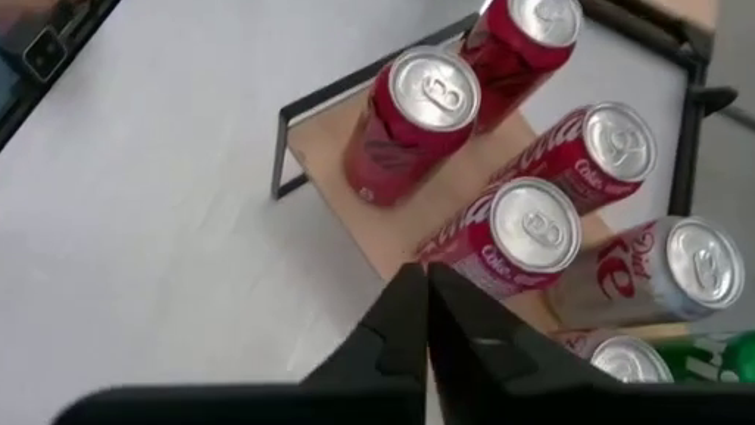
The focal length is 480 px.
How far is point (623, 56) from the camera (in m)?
0.71
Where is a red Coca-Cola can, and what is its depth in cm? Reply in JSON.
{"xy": [520, 40], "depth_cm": 30.6}
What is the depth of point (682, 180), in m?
0.64
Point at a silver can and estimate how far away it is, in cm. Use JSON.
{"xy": [661, 275], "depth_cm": 27.7}
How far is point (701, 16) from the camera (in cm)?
76.2
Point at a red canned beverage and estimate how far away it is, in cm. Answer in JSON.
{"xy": [415, 121], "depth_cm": 26.2}
